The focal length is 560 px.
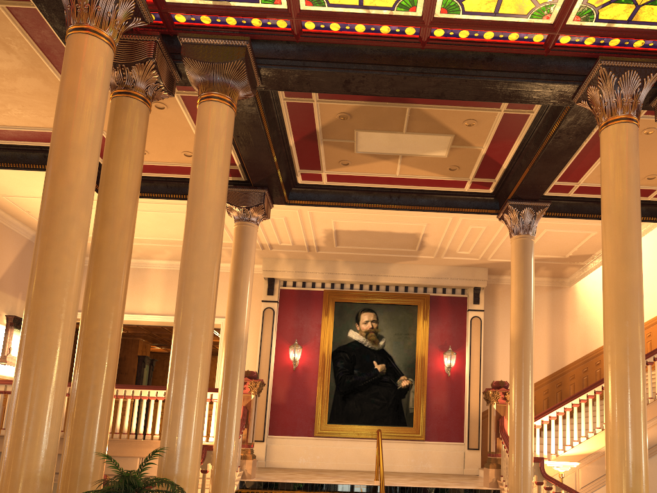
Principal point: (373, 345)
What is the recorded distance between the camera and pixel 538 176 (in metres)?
7.68

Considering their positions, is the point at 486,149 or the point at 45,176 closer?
the point at 45,176

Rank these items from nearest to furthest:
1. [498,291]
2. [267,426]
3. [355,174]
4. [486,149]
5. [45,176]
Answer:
[45,176], [486,149], [355,174], [267,426], [498,291]

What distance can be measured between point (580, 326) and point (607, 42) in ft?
29.4

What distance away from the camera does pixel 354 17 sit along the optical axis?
5.25 m

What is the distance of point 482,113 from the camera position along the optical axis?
6.79m

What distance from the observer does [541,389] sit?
43.7 ft

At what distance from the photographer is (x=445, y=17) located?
525 cm

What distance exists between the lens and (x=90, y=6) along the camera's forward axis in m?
4.42

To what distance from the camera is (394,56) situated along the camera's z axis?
18.5 ft

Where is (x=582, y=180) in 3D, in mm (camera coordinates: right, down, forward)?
(3114, -2470, 8344)

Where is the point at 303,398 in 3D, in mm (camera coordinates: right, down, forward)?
(-1569, 1225, 12894)

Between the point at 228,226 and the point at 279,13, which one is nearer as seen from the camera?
the point at 279,13

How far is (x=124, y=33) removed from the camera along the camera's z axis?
16.9 ft

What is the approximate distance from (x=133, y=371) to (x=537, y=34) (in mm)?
13385

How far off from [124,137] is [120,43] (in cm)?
87

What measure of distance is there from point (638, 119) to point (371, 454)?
903 cm

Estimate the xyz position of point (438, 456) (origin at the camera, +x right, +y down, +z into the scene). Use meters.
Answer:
(1.55, 2.53, 12.75)

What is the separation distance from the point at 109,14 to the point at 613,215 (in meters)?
4.70

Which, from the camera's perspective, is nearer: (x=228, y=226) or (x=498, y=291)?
(x=228, y=226)

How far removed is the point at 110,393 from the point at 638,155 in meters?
5.33

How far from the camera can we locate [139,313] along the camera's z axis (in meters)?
13.3

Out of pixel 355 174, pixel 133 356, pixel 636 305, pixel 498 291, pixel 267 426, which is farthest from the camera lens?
pixel 133 356
